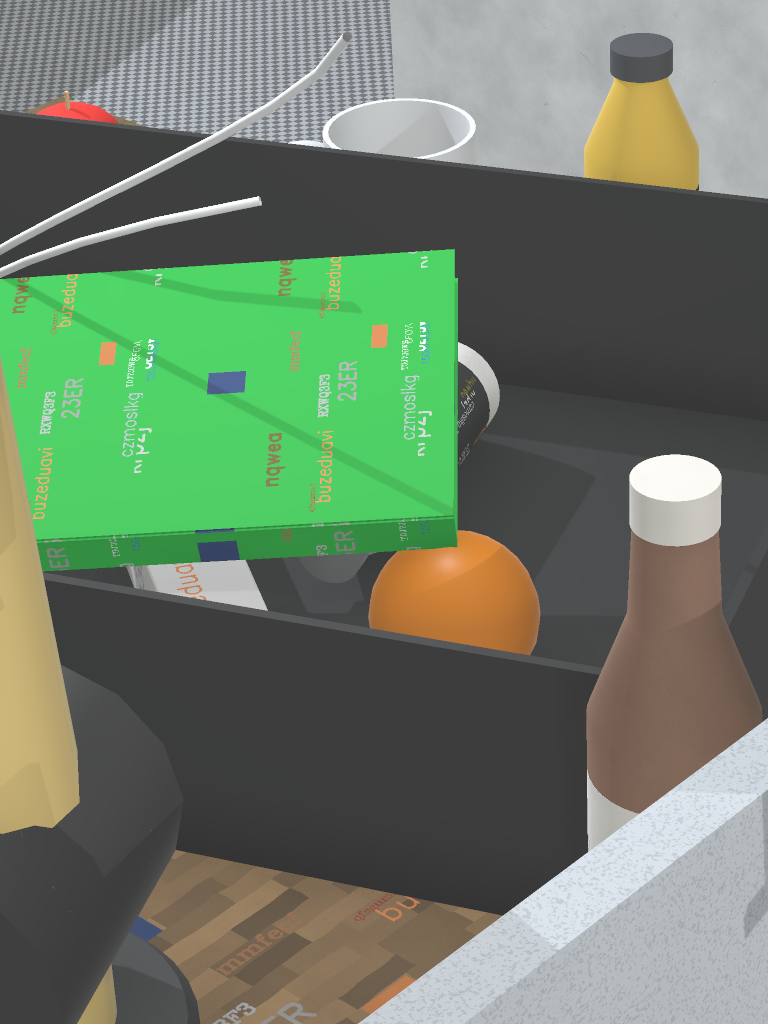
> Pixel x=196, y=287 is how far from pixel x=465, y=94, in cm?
75
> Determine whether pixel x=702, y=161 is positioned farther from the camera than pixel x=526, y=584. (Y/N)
Y
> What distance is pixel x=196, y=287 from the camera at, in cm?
135
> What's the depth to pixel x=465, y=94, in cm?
206
